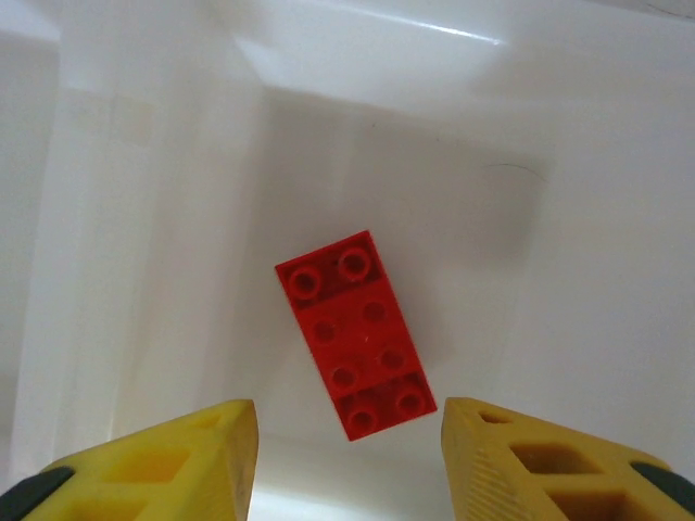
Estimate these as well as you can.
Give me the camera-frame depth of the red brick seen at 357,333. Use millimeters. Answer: 134 millimeters
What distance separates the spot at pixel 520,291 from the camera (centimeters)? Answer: 15.0 centimeters
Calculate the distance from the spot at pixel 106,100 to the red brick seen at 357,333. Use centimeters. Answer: 9.1 centimeters
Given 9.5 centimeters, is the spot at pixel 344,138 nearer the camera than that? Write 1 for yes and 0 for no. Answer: 0
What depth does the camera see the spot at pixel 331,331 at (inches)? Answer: 5.3 inches
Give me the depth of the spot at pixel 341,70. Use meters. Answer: 0.144 meters
